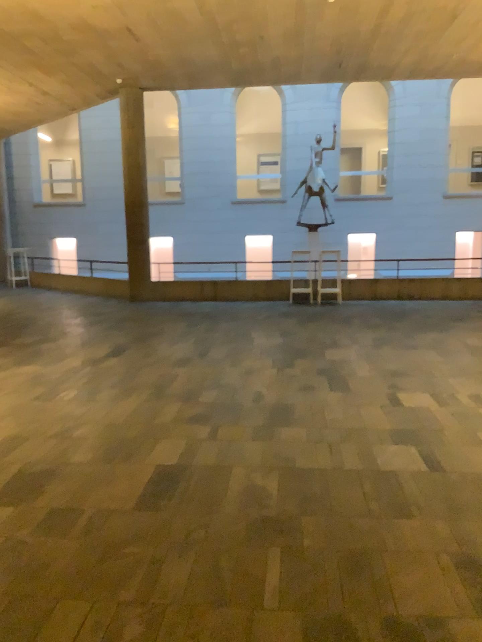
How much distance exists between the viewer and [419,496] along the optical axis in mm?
3148

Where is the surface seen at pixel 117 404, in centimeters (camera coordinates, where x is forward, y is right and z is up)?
(486, -110, -81)

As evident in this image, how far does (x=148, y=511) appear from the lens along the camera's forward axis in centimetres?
301

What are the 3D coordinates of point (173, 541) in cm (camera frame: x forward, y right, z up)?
(272, -34, -115)

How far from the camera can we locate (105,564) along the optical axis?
254 centimetres

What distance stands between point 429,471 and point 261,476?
109 cm

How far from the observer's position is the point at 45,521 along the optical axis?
2916mm

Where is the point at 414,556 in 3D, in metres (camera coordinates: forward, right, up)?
(2.58, 0.83, -1.16)

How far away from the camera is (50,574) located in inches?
97.3

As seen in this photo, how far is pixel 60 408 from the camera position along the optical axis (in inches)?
187

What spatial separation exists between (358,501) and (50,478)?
1.92 meters

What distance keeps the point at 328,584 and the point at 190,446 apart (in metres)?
1.71

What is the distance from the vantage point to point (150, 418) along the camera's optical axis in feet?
14.7

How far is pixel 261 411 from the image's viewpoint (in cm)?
465

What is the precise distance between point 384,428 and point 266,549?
6.16 ft

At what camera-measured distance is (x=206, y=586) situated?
2369 mm
